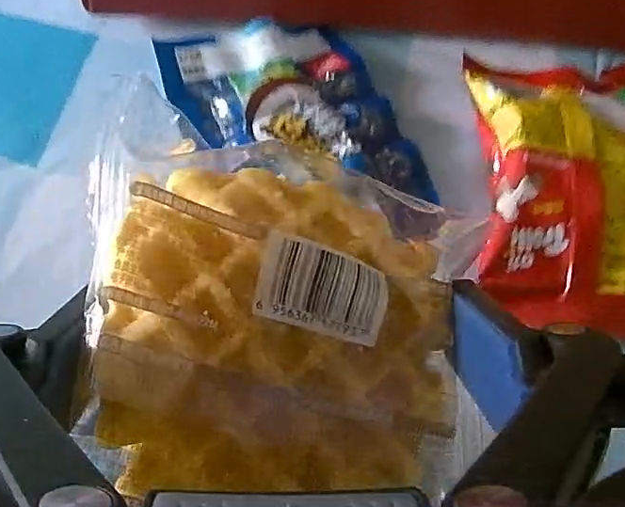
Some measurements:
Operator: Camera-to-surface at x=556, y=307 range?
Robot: Around 0.203 metres.
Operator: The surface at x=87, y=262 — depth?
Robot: Around 0.210 metres.
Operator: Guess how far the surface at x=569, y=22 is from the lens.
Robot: Around 0.236 metres.
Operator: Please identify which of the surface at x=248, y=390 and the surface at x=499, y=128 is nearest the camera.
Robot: The surface at x=248, y=390.
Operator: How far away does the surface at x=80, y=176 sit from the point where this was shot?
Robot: Around 0.219 metres.
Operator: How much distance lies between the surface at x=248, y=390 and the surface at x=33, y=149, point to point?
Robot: Around 0.138 metres.
